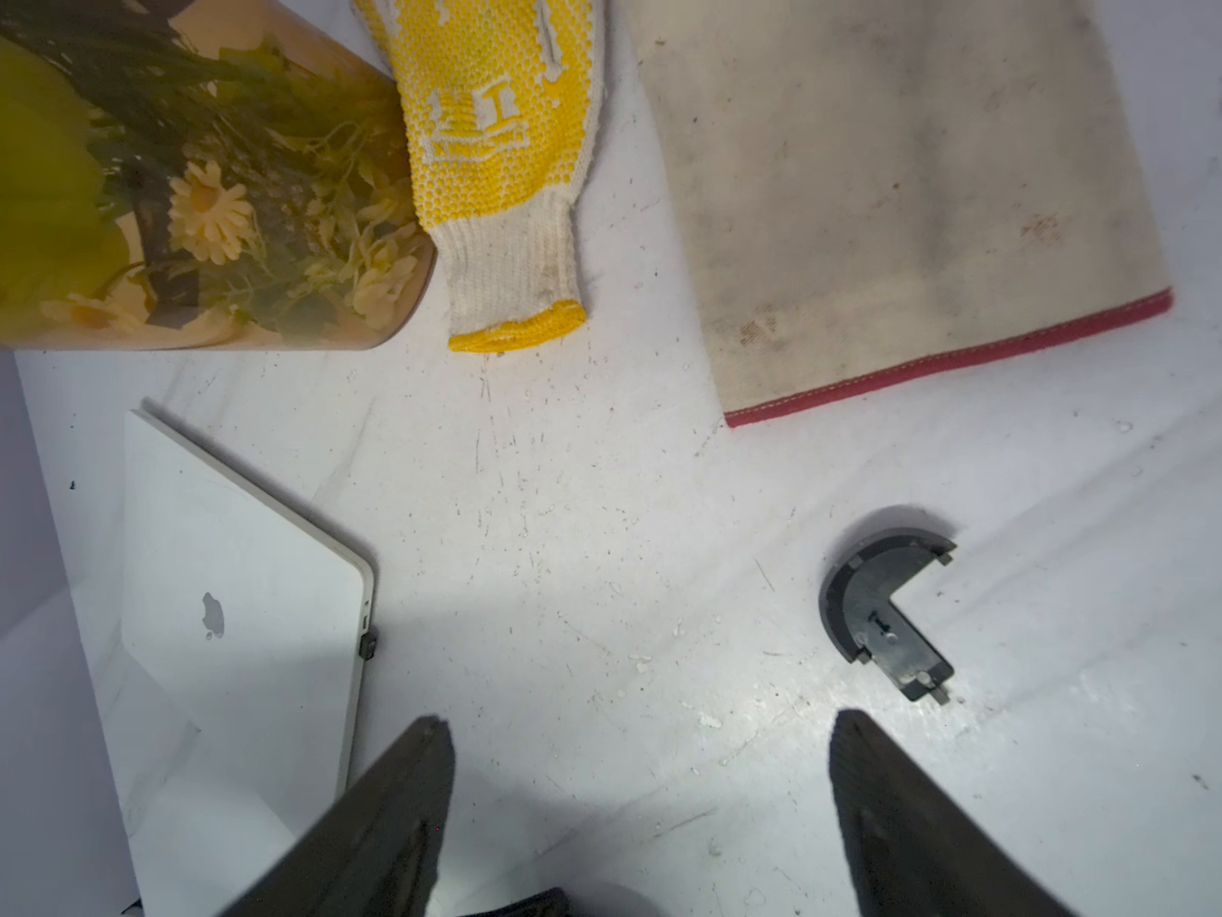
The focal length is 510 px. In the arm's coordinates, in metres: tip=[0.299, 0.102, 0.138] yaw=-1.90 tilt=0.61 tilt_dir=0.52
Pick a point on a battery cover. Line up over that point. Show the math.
Battery cover: at (886, 611)
Spot straight below the gripper: (782, 563)
Error right in the picture ≈ 0.037 m
Error up in the picture ≈ -0.010 m
Picture right, in the arm's axes = (cos(yaw), sin(yaw)) = (cos(-1.90), sin(-1.90)) = (-0.323, -0.946)
Picture up, in the arm's axes = (-sin(yaw), cos(yaw)) = (0.946, -0.323)
Move = error right · picture right + error up · picture up = 0.037 · (-0.323, -0.946) + (-0.010) · (0.946, -0.323) = (-0.021, -0.032) m
Target = tip + move = (0.299, 0.102) + (-0.021, -0.032) = (0.278, 0.070) m
Distance to move = √((-0.021)² + (-0.032)²) = 0.038 m
Lined up before the move (within 0.02 m)? 0.038 ≥ 0.02, so no
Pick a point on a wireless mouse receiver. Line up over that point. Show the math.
Wireless mouse receiver: at (366, 643)
Spot straight below the gripper: (782, 563)
Error right in the picture ≈ -0.246 m
Error up in the picture ≈ -0.079 m
Picture right, in the arm's axes = (cos(yaw), sin(yaw)) = (cos(-1.90), sin(-1.90)) = (-0.323, -0.946)
Picture up, in the arm's axes = (-sin(yaw), cos(yaw)) = (0.946, -0.323)
Move = error right · picture right + error up · picture up = -0.246 · (-0.323, -0.946) + (-0.079) · (0.946, -0.323) = (0.005, 0.258) m
Target = tip + move = (0.299, 0.102) + (0.005, 0.258) = (0.304, 0.360) m
Distance to move = √(0.005² + 0.258²) = 0.258 m
Lined up before the move (within 0.02 m)? 0.258 ≥ 0.02, so no
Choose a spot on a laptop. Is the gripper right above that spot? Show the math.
Laptop: at (228, 570)
Spot straight below the gripper: (782, 563)
Error right in the picture ≈ -0.389 m
Error up in the picture ≈ -0.056 m
Picture right, in the arm's axes = (cos(yaw), sin(yaw)) = (cos(-1.90), sin(-1.90)) = (-0.323, -0.946)
Picture up, in the arm's axes = (-sin(yaw), cos(yaw)) = (0.946, -0.323)
Move = error right · picture right + error up · picture up = -0.389 · (-0.323, -0.946) + (-0.056) · (0.946, -0.323) = (0.073, 0.386) m
Target = tip + move = (0.299, 0.102) + (0.073, 0.386) = (0.372, 0.488) m
Distance to move = √(0.073² + 0.386²) = 0.393 m
Lined up (within 0.02 m)? 0.393 ≥ 0.02, so no
